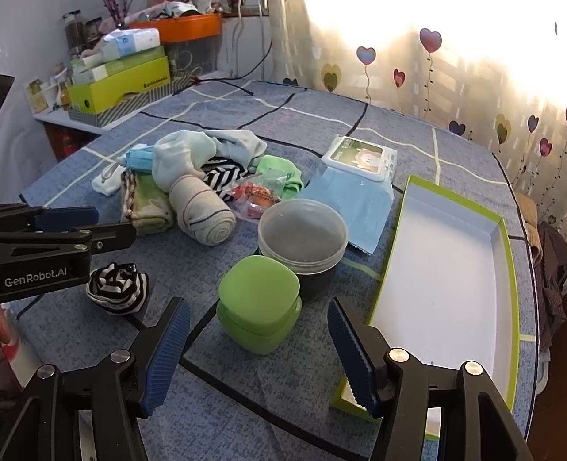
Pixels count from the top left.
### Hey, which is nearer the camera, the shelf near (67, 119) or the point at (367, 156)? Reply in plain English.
Of the shelf near (67, 119) and the point at (367, 156), the camera is closer to the point at (367, 156).

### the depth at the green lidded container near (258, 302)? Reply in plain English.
The green lidded container near (258, 302) is at a depth of 162 mm.

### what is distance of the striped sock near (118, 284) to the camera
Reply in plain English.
The distance between the lens and the striped sock near (118, 284) is 193 mm.

